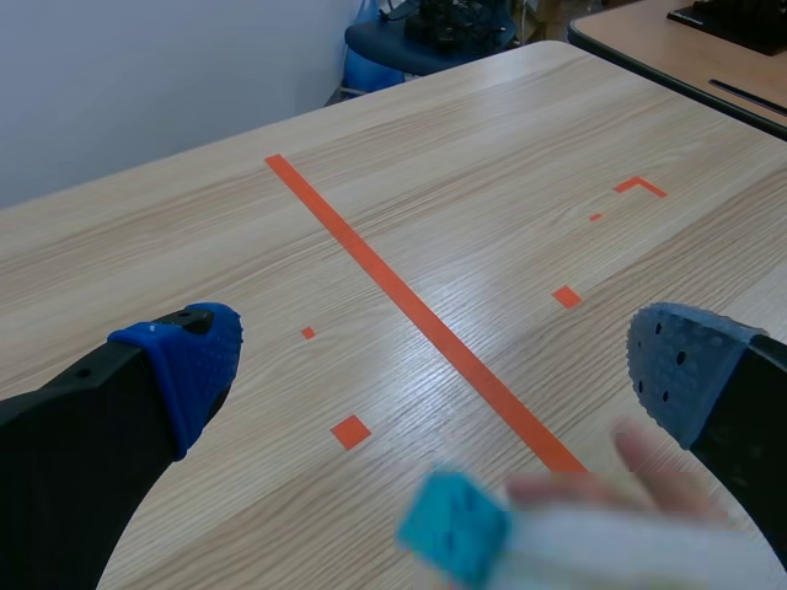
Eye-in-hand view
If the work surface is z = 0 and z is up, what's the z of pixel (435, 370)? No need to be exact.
about 0 cm
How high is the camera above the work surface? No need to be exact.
about 31 cm
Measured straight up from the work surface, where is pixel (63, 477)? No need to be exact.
about 24 cm
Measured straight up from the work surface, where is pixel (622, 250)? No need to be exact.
about 0 cm
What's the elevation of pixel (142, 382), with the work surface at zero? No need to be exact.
about 23 cm
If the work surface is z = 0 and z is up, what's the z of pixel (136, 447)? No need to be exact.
about 22 cm
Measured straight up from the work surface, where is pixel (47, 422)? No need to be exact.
about 24 cm
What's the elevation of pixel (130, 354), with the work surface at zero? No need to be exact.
about 23 cm
